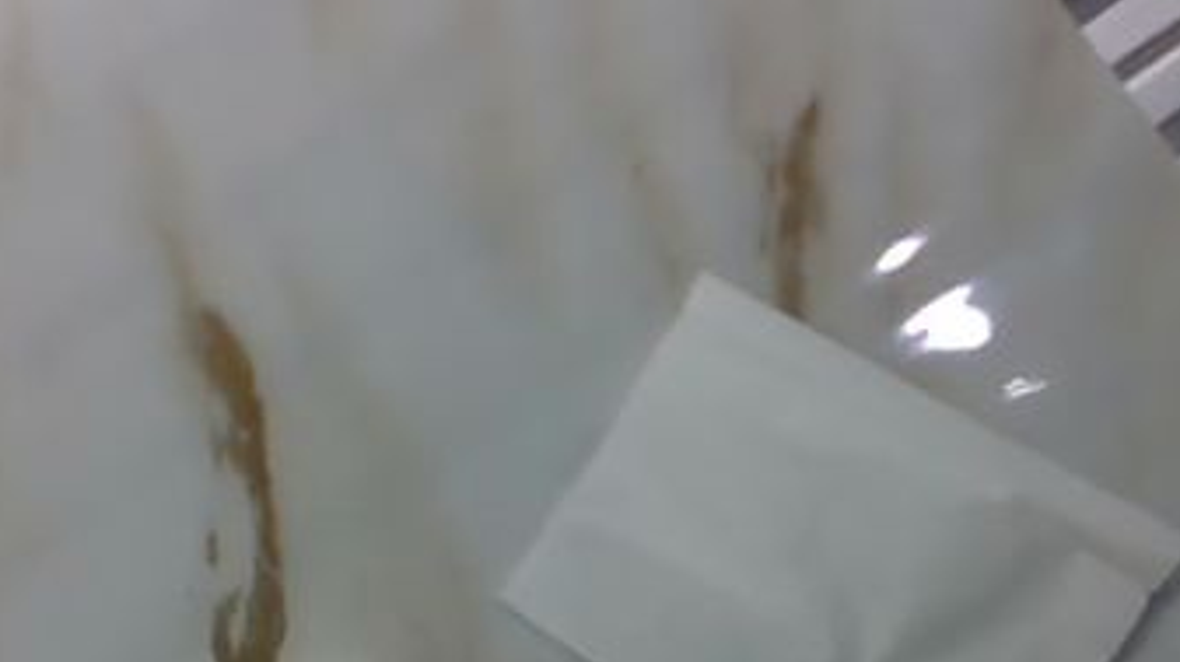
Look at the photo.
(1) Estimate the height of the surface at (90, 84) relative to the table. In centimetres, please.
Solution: 0.0 centimeters
